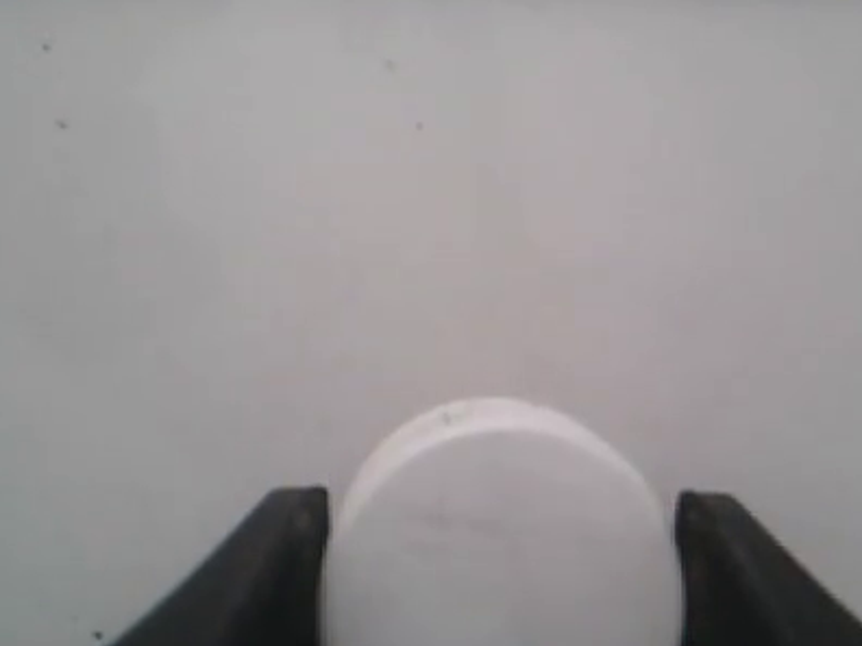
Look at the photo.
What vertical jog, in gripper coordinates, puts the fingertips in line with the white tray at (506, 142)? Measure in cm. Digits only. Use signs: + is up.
4.0
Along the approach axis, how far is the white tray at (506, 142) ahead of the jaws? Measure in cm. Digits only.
3.9
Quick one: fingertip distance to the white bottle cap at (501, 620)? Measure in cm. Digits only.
2.2
